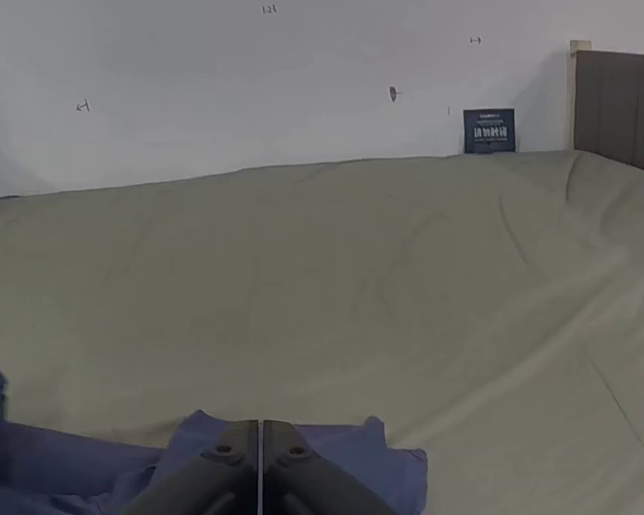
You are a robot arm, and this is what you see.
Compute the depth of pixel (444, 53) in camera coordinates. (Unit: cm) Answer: 115.9 cm
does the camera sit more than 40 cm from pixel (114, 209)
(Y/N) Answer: Y
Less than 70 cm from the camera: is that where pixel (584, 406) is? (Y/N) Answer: Y
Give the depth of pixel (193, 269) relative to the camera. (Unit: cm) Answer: 63.5 cm
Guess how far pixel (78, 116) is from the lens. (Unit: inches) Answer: 46.5 in
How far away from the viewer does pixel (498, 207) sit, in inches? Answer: 30.2 in
